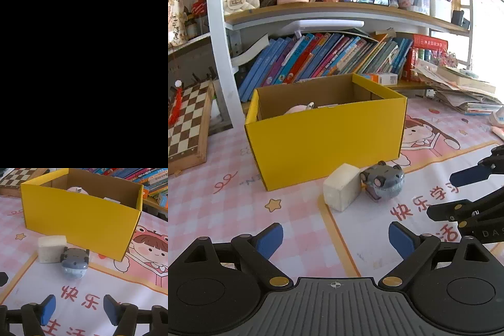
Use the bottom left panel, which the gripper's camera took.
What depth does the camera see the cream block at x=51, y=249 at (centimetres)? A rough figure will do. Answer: The camera is 24 centimetres from the cream block at x=51, y=249.
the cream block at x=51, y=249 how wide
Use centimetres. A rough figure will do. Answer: Close to 5 centimetres.
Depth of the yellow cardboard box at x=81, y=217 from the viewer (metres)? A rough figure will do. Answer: Its depth is about 0.24 metres.
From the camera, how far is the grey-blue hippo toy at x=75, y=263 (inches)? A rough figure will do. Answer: Approximately 8 inches.
